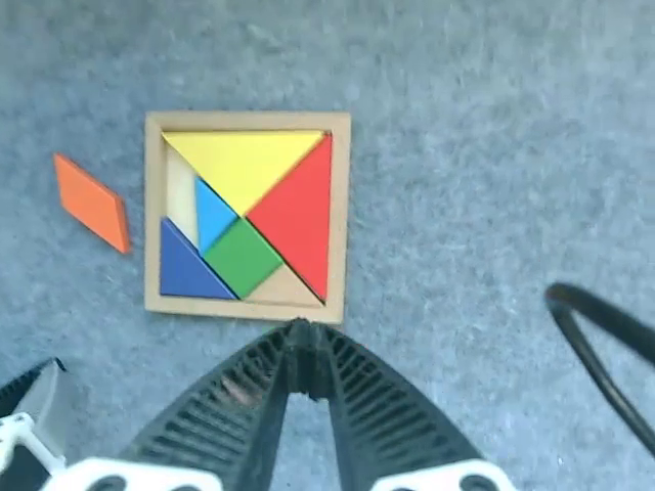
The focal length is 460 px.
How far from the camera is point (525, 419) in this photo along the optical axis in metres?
0.262

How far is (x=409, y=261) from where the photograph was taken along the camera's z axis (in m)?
0.265

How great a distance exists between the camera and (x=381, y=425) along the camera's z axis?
0.288 ft

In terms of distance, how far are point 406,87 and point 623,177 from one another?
0.125m

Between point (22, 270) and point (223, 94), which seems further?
point (22, 270)

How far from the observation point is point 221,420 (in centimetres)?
8.7

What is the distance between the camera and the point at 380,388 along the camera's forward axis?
9.8 centimetres

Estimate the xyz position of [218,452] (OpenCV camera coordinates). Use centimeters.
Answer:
(-2.1, 3.6, 8.0)

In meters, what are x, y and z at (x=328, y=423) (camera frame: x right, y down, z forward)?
(-0.007, 0.107, 0.278)

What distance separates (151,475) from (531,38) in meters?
0.264

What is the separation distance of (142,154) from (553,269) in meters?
0.249

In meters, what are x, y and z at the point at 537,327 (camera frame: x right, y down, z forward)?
(0.110, 0.046, 0.258)

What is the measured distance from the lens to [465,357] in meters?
0.264

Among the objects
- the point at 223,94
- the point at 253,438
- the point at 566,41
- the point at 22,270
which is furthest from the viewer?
the point at 22,270

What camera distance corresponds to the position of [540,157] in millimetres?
251

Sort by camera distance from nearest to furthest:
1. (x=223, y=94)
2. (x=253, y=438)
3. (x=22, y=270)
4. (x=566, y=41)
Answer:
(x=253, y=438)
(x=566, y=41)
(x=223, y=94)
(x=22, y=270)

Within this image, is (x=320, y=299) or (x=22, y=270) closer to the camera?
(x=320, y=299)

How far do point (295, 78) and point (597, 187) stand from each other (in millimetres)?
177

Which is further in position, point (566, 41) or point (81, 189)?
point (81, 189)

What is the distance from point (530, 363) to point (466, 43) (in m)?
0.181

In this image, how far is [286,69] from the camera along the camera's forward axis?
10.55 inches

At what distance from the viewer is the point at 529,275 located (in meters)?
0.256

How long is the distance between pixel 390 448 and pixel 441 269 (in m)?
0.188
